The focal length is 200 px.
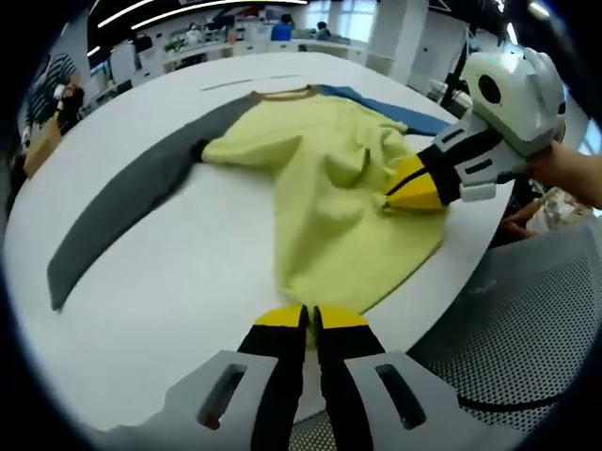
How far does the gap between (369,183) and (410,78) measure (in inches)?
207.92

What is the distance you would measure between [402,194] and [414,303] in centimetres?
8.7

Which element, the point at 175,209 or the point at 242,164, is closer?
the point at 175,209

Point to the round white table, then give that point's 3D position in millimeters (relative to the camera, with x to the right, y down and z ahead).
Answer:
[188, 282], at (-86, 44, 119)

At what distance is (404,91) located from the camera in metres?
0.519

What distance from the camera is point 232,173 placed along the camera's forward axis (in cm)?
18.6

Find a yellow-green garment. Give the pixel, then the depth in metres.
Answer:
(321, 189), 0.146 metres

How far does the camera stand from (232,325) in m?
0.108

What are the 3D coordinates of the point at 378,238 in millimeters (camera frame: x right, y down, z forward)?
(56, 14, 156)

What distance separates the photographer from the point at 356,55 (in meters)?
2.129

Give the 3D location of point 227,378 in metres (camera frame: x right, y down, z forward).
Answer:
(-0.028, 0.053, 0.047)

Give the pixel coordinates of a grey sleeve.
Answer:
(122, 207)

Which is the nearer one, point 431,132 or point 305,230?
point 305,230

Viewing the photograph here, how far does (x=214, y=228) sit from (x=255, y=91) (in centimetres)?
30.1

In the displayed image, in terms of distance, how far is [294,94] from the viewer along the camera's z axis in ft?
1.050

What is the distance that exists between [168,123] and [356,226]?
1.115ft

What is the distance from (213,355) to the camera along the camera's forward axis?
3.69 inches

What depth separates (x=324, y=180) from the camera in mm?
150

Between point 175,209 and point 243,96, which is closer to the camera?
point 175,209

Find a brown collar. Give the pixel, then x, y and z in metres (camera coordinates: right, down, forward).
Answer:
(282,95), at (-0.049, -0.231, 0.312)

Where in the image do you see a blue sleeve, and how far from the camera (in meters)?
(394, 108), 0.360 meters

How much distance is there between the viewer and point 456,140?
0.125 m
